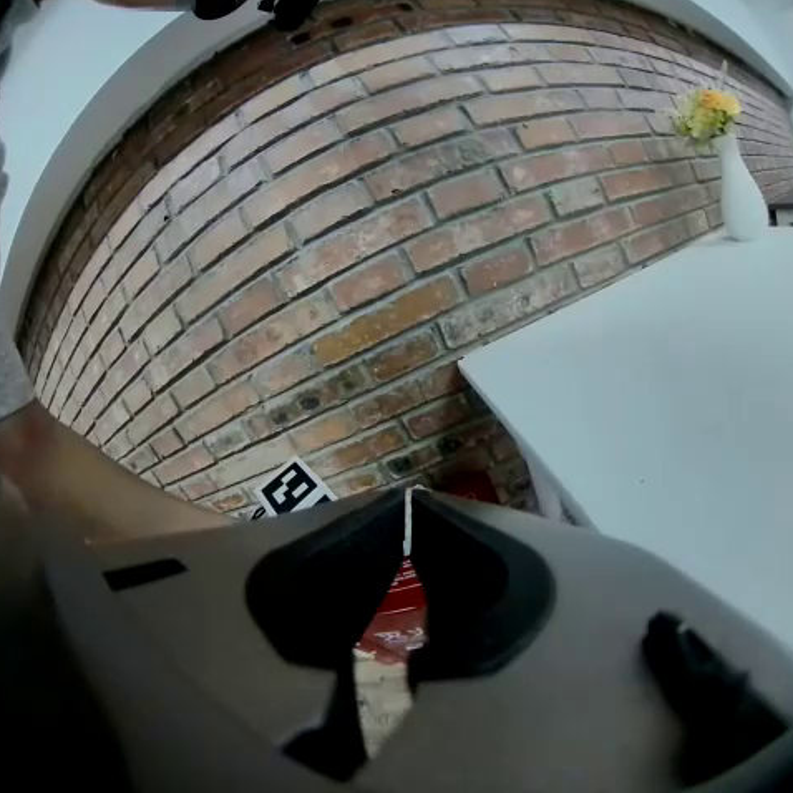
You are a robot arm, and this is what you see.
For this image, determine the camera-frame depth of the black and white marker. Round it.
23 cm
